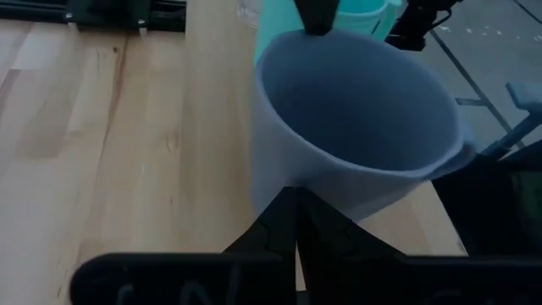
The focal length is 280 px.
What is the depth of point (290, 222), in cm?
7.5
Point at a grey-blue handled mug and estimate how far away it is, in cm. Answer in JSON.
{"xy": [360, 135], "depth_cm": 15.9}
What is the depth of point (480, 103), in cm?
206.1
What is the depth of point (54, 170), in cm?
31.9
